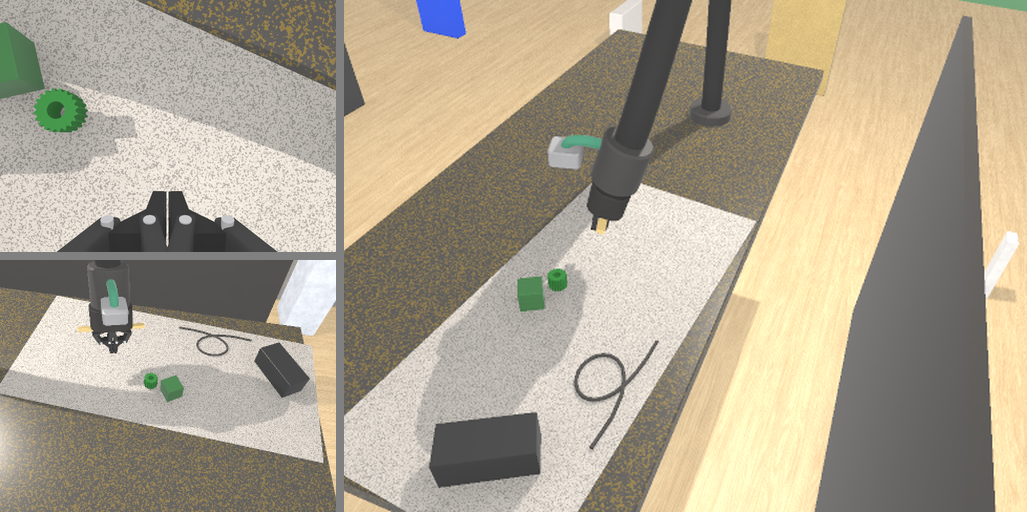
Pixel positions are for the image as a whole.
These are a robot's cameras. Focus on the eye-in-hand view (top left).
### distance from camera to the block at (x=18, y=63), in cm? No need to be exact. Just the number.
14

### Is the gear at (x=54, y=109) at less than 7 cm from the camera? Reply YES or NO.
NO.

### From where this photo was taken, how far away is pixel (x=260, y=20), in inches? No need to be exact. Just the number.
7

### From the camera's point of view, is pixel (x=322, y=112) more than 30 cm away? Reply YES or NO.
NO.

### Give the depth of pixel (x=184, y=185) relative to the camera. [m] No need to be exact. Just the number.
0.17

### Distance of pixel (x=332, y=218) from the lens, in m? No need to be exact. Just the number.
0.17

